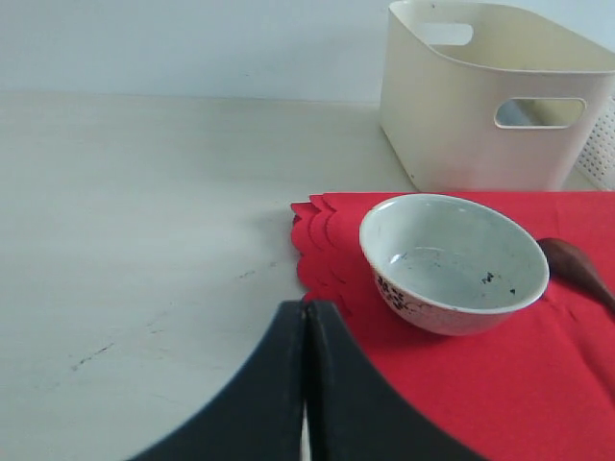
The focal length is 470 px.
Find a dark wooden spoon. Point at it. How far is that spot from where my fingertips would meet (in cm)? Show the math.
Where the fingertips would meet: pixel (312, 334), depth: about 12.0 cm
Dark wooden spoon: pixel (571, 264), depth: about 35.7 cm
Ahead = object depth - fingertip depth = 35.7 - 12.0 = 23.7 cm
Right of the fingertips: about 19.7 cm
Down from the fingertips: about 1.0 cm
Distance = sqrt(ahead^2 + right^2 + down^2) = sqrt(23.7^2 + 19.7^2 + 1.0^2) = 30.8 cm
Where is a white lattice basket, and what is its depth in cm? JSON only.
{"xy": [597, 158], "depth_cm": 50.8}
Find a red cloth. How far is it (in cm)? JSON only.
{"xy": [522, 389], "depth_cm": 28.6}
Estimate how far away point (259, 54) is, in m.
0.62
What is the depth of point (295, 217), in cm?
42.3
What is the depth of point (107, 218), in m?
0.43
